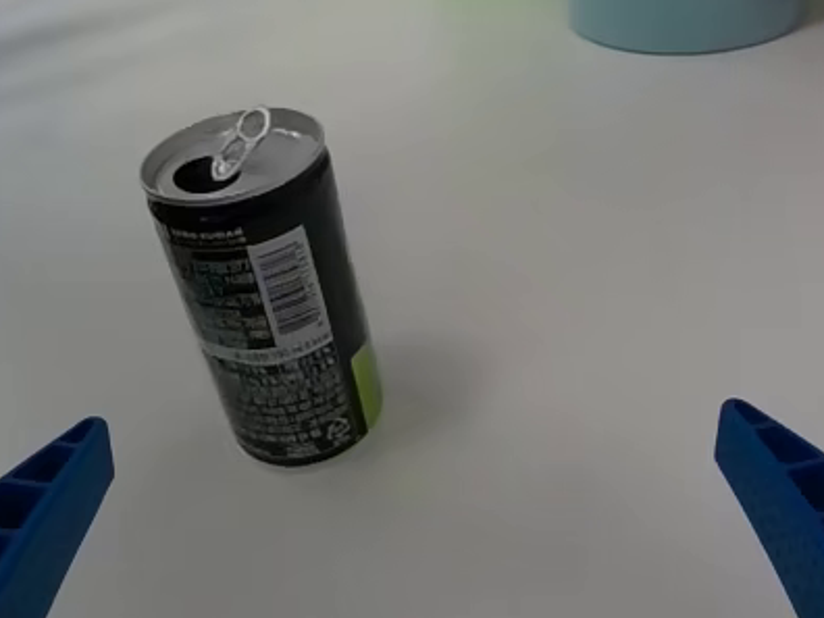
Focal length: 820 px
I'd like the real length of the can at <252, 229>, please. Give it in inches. 4.4 inches
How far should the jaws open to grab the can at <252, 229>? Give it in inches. 1.9 inches
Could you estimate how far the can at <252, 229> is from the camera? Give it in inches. 8.4 inches
